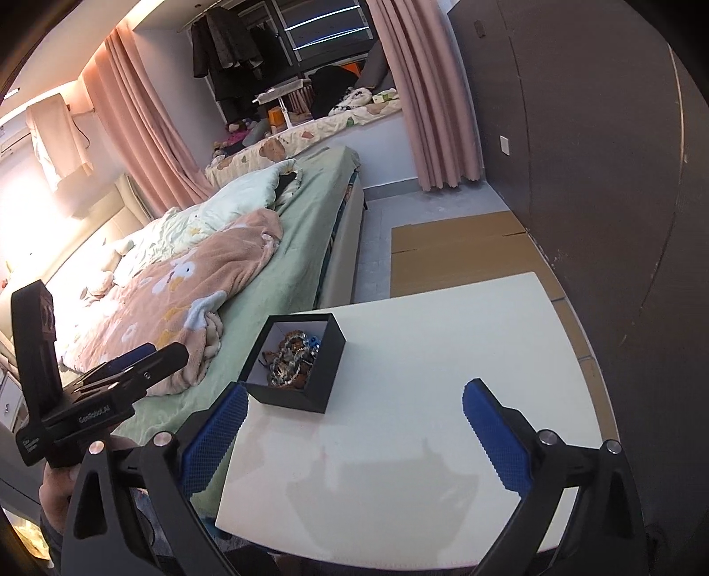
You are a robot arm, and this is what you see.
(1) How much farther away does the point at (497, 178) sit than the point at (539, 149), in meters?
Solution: 0.592 m.
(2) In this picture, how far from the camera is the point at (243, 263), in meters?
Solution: 0.640 m.
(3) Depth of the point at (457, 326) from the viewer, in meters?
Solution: 0.350 m.
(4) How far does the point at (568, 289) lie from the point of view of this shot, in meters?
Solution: 0.771 m.
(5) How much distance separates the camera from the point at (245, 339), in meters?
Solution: 0.476 m.
